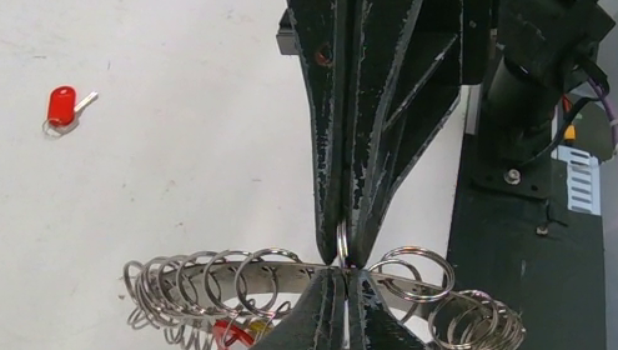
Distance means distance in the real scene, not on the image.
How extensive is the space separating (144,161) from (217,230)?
0.311 feet

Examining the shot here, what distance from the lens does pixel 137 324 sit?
38.7 cm

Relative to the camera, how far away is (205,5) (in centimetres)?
59.4

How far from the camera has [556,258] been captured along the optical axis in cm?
42.4

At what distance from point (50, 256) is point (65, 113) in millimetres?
139

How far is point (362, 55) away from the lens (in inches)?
5.42

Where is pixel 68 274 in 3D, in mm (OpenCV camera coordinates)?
(-178, 74, 413)

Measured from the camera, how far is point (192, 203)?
451mm

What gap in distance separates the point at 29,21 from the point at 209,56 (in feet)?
0.608

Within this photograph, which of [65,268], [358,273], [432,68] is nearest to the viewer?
[358,273]

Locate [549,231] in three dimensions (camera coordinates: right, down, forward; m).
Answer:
(0.202, 0.047, 0.436)

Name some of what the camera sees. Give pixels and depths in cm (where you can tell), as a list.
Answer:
- red key (63, 109): 49.8 cm
- keyring (206, 283)

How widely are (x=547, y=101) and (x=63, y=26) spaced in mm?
470

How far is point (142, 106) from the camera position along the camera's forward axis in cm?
51.1

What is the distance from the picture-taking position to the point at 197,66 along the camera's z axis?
541 millimetres

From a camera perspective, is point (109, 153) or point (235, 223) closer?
point (235, 223)

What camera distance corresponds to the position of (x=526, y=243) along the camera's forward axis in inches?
16.99

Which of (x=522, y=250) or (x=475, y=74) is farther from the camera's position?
(x=522, y=250)
